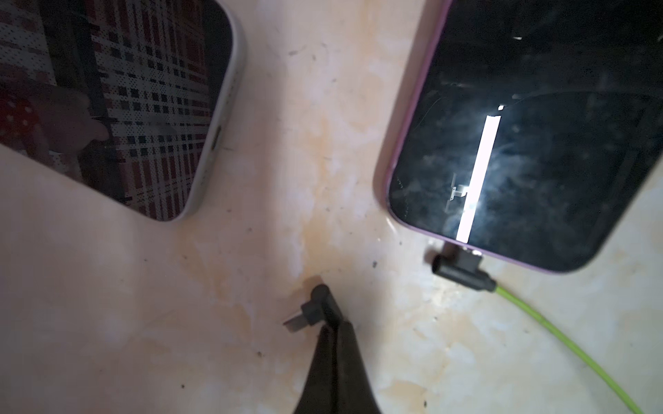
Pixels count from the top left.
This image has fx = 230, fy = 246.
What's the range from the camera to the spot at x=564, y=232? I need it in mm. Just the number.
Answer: 73
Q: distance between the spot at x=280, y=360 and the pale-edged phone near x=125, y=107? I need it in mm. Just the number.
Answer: 106
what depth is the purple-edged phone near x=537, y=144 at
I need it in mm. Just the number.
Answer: 67
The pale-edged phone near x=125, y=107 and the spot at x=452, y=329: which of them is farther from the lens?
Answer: spot at x=452, y=329
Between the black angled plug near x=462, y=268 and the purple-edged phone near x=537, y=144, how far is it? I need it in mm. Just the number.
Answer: 42
